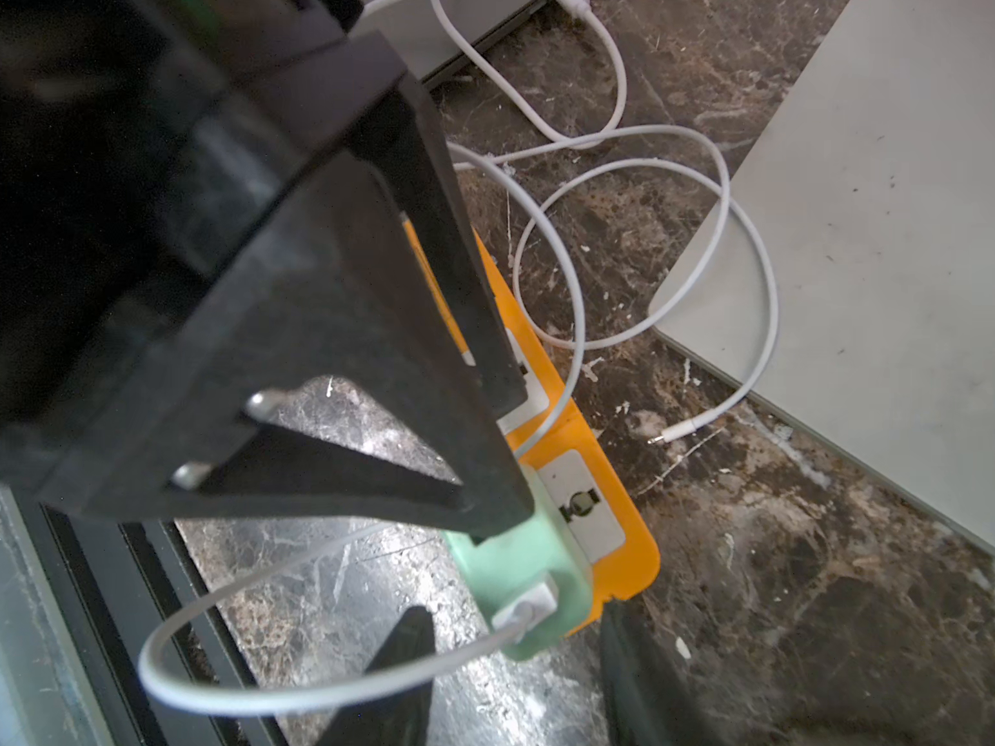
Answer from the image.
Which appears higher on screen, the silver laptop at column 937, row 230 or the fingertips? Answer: The silver laptop at column 937, row 230.
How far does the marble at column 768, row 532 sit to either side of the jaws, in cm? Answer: 9.6 centimetres to the right.
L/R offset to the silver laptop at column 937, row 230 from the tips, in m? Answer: 0.162 metres to the right.
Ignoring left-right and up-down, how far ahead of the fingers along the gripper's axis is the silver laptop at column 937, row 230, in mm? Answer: Approx. 113 millimetres.
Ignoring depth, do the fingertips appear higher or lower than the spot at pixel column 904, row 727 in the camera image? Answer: Higher.
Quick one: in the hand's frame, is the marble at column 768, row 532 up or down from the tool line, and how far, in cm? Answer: 3.5 centimetres down.
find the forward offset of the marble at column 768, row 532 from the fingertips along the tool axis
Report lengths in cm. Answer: Approx. 6.2 centimetres.
